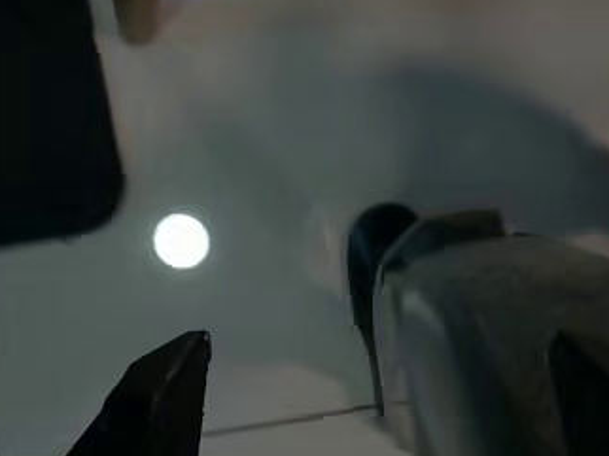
Give the depth of the spot at pixel (61, 184) relative to the camera. Roughly is fine. Answer: 561 millimetres.
Does the spot at pixel (324, 337) sit beyond the 280 millimetres mark from the camera? Return a boolean. Answer: True
what is distance between the spot at pixel (324, 337) and the spot at pixel (307, 286)
Roughly is fine. Answer: 44 millimetres.
I want to know how far the spot at pixel (286, 57) is from the camera. Roughly is fine. Answer: 563 millimetres.
Give me the range from the camera to the spot at pixel (46, 218). Roughly is fine. Answer: 566 millimetres.
Does the spot at pixel (144, 70) fall at a range of less than 800 millimetres from the camera? Return a boolean. Answer: True
How far off is the spot at pixel (307, 286) from whoever took this picture? Roughly is fine. Answer: 588 millimetres.
